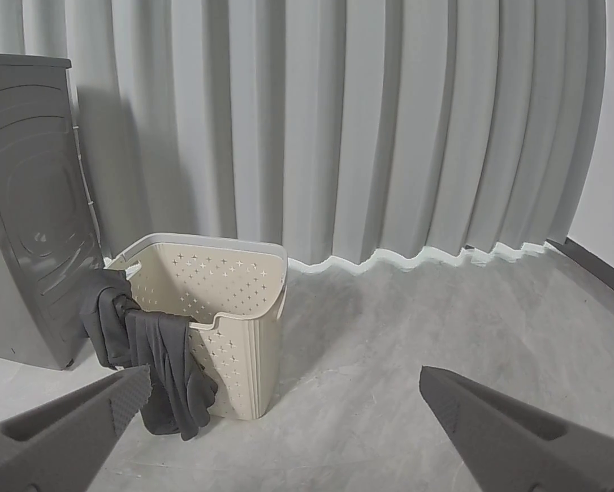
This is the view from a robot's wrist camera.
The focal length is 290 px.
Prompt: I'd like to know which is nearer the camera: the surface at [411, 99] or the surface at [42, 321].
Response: Weighing the surface at [411, 99] against the surface at [42, 321] for camera distance, the nearer is the surface at [42, 321].

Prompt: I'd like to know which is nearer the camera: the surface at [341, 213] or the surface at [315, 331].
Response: Weighing the surface at [341, 213] against the surface at [315, 331] for camera distance, the nearer is the surface at [315, 331].

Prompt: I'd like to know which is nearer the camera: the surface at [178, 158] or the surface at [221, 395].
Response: Weighing the surface at [178, 158] against the surface at [221, 395] for camera distance, the nearer is the surface at [221, 395].

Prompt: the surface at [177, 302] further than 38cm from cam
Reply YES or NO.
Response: YES

